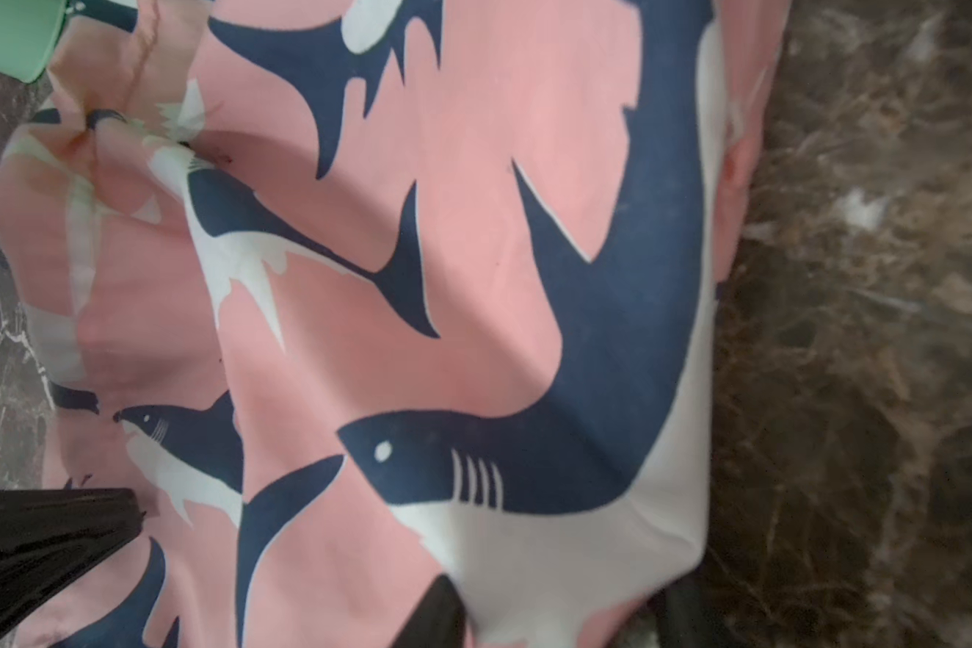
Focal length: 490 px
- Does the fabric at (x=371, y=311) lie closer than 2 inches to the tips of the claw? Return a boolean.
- false
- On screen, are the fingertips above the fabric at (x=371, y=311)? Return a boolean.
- false
